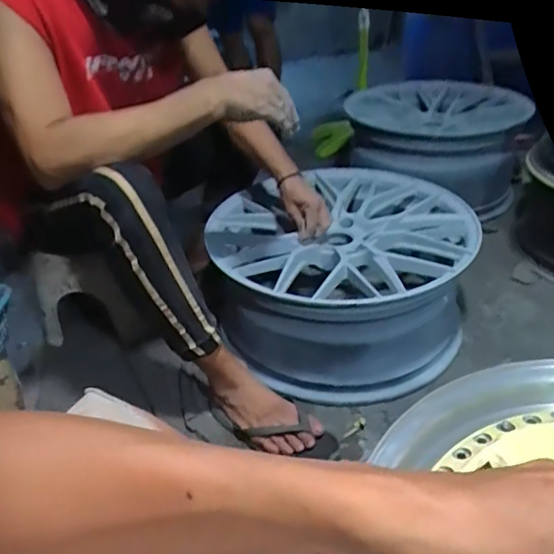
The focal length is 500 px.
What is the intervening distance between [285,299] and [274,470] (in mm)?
649

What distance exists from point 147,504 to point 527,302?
115.0 cm

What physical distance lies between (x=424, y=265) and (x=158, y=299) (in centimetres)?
48.5

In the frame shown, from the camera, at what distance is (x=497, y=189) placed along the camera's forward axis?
1498mm

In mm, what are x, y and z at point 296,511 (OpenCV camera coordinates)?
(8, 97, 208)

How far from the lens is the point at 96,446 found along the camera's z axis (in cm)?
23.1

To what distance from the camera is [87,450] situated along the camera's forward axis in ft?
0.76

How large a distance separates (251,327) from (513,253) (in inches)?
31.09

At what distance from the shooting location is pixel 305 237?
1011 mm

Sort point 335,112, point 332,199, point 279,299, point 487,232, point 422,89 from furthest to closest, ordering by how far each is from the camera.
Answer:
point 335,112 → point 422,89 → point 487,232 → point 332,199 → point 279,299

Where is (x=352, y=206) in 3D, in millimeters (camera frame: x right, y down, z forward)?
(176, -165, 1181)

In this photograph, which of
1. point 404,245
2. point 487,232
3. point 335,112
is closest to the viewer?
point 404,245

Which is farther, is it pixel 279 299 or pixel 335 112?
pixel 335 112

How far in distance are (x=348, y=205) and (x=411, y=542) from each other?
101.2 cm

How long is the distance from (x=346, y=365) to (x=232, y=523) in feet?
2.45

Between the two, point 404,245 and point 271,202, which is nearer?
point 404,245

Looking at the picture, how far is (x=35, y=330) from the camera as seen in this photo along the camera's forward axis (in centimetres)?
117.3

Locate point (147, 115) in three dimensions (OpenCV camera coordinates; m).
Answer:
(-0.185, -0.231, 0.721)

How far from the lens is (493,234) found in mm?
1382

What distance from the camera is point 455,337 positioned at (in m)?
1.04

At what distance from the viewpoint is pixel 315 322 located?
89.6 centimetres

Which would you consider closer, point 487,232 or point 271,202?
point 271,202

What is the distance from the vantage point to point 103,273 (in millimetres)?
1042
